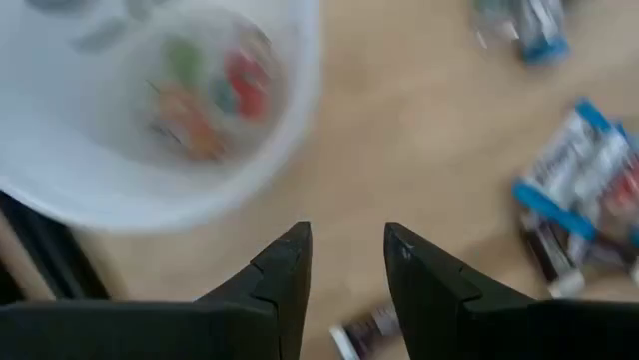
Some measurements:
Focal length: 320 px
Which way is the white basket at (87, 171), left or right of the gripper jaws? Left
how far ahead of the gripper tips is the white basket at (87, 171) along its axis About 5 cm
